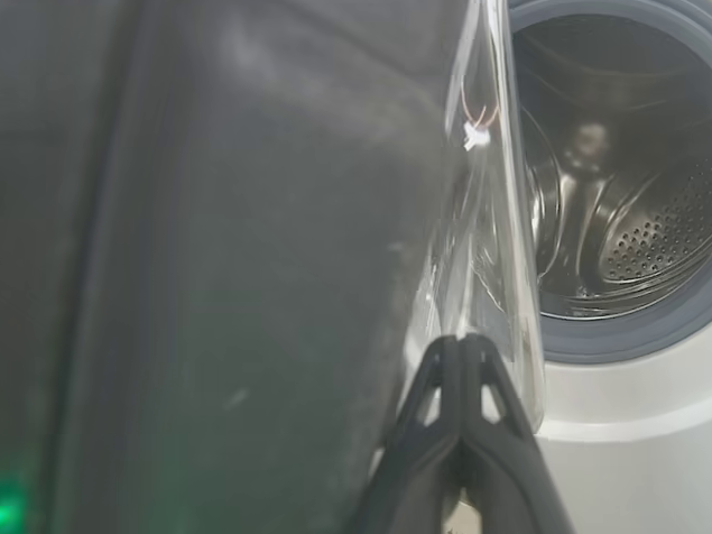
Prompt: Which of these two is further from the camera: point column 621, row 61, point column 561, row 328?
Response: point column 561, row 328

Prompt: Say which is nearer to the lens: point column 613, row 396 or point column 700, row 114.
Response: point column 700, row 114

Prompt: Looking at this photo, would you say point column 558, row 6 is nearer to the camera than point column 595, row 387? Write 1 for yes and 0 for no.
Response: 1

Prompt: Give me the depth of point column 681, row 468. (Unit: cm)
Response: 46.6 centimetres

